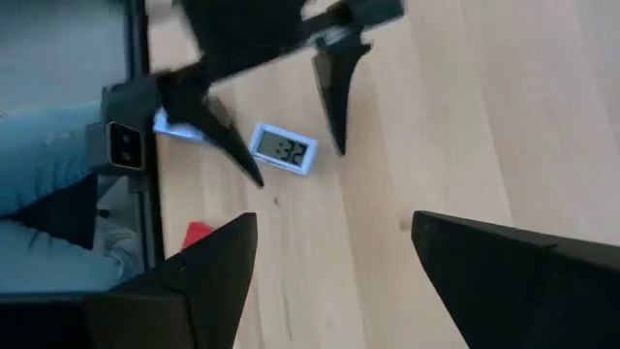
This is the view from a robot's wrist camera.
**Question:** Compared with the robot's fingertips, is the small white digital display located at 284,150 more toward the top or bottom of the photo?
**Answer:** top

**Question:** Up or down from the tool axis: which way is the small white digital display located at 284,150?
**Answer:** down

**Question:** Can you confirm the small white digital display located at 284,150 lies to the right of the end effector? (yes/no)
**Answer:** no

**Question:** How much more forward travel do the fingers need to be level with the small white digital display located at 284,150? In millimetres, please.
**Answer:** approximately 193 mm

